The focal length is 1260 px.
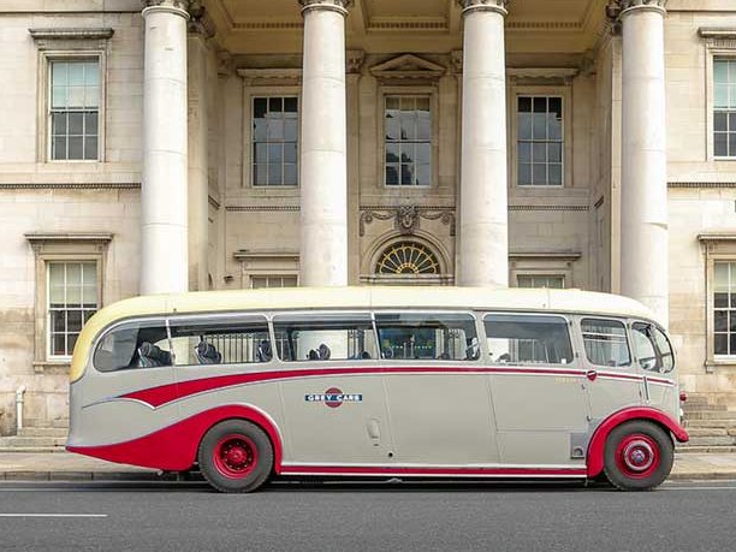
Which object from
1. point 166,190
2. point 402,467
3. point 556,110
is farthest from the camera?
point 556,110

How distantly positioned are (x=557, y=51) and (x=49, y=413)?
14.5 meters

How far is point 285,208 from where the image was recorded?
101 feet

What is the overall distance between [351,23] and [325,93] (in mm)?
5149

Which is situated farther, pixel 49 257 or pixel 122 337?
pixel 49 257

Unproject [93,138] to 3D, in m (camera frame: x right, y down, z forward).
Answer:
(-5.99, -2.99, 27.76)

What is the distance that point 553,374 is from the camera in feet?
55.1

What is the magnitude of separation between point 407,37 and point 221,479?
16.1 metres

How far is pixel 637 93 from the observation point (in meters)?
25.0

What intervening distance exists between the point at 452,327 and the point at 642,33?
35.2 ft

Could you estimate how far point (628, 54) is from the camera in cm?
2521

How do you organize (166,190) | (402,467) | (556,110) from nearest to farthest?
(402,467), (166,190), (556,110)

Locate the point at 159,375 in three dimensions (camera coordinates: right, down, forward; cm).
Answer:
(-279, 134, 1701)

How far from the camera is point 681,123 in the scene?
88.0 feet

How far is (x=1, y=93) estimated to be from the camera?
2741 cm

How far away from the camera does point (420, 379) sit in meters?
16.8

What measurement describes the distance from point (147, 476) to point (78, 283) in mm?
9463

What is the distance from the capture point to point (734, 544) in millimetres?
11171

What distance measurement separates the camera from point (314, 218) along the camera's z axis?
24.4 meters

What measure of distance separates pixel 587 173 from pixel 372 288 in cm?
1444

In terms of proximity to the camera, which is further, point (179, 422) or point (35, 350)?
point (35, 350)

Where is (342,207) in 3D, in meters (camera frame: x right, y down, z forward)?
(-0.50, -1.34, 24.64)
